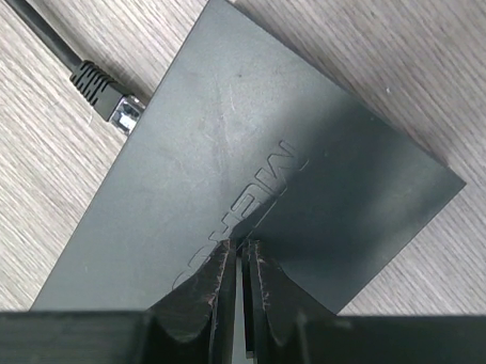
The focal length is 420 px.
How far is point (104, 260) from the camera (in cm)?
16.6
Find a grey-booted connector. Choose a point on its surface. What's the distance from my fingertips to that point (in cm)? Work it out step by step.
Where the fingertips would meet: at (240, 252), depth ≈ 14.9 cm
Grey-booted connector: at (116, 106), depth ≈ 15.5 cm
Forward = object depth - fingertip depth = 15.5 - 14.9 = 0.6 cm
Right of the fingertips ≈ -4.6 cm
Down from the fingertips ≈ -5.4 cm
Distance = √(forward² + right² + down²) = √(0.6² + (-4.6)² + (-5.4)²) = 7.1 cm
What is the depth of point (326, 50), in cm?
15.0
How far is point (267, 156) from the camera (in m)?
0.140
